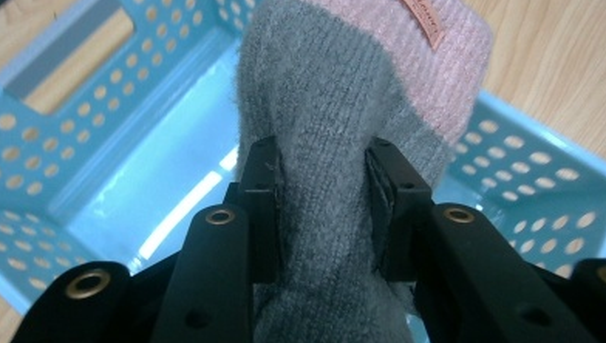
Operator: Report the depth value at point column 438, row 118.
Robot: It's roughly 12.1 centimetres from the lens.
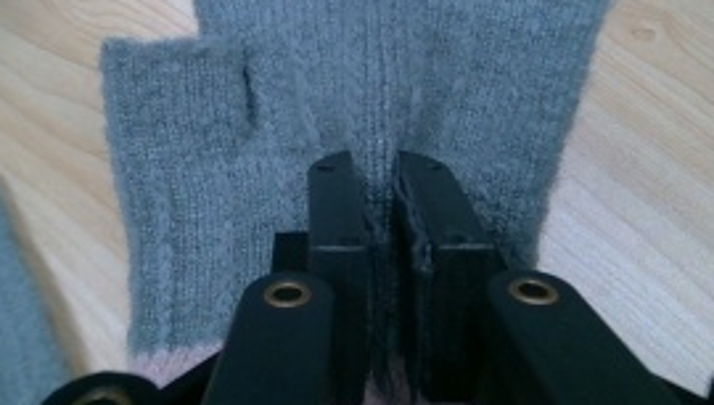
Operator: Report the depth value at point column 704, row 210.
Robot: It's roughly 21.8 centimetres from the lens.
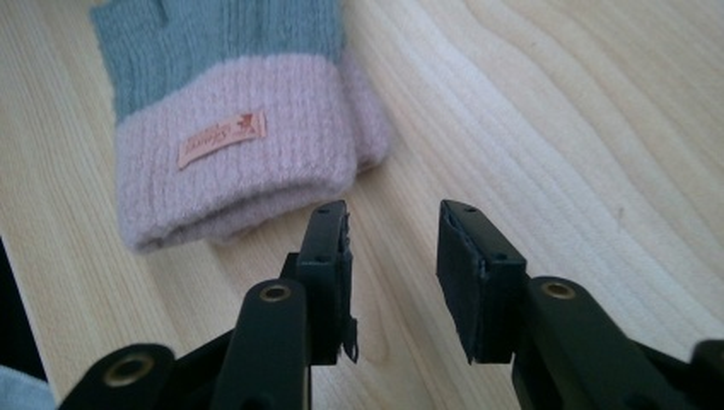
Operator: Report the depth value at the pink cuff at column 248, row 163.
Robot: It's roughly 11.5 centimetres from the lens.
